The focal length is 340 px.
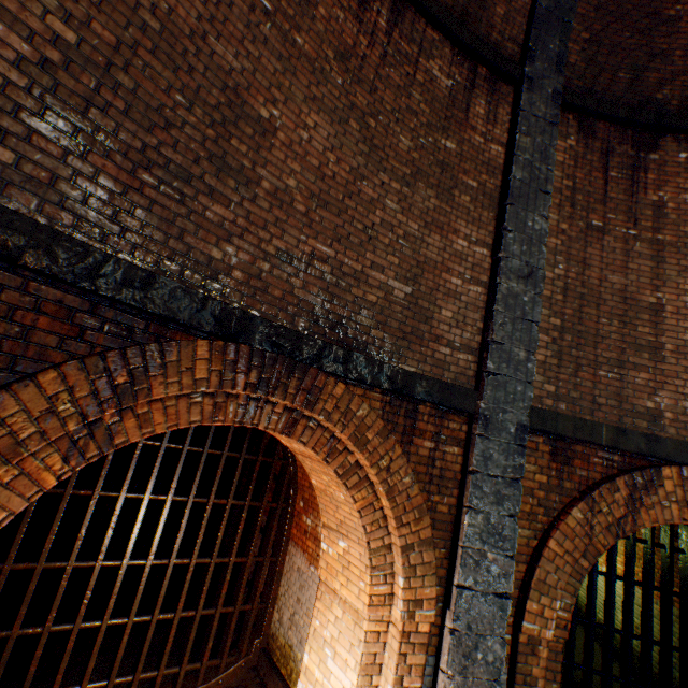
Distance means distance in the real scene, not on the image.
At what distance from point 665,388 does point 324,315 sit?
15.0 ft

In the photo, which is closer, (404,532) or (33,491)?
(33,491)

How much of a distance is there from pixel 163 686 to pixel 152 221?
638 centimetres

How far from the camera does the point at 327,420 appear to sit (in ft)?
10.8

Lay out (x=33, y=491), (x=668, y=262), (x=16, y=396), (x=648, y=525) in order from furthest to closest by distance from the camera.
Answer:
(x=668, y=262) > (x=648, y=525) > (x=33, y=491) > (x=16, y=396)

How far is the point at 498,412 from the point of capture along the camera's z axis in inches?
157

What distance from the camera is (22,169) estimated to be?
79.3 inches

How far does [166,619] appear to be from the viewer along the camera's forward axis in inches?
257

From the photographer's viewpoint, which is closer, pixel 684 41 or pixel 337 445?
pixel 337 445

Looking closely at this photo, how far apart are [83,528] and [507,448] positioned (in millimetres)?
5335

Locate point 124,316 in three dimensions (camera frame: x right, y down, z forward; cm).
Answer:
(-154, -19, 241)

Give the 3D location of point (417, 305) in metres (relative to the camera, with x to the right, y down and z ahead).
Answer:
(0.87, -0.45, 4.08)

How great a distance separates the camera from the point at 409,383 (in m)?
3.78

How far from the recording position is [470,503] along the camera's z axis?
3729mm

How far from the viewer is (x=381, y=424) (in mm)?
3527

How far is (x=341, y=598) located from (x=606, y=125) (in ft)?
25.2

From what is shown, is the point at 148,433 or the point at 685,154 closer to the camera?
the point at 148,433

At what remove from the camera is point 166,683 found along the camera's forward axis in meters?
4.98

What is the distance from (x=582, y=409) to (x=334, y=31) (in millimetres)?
5336

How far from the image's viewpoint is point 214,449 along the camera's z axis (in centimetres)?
541

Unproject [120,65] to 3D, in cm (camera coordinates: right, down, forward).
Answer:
(-154, -193, 238)

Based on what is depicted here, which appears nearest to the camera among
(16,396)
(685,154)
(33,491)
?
(16,396)

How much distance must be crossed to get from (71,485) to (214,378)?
327cm
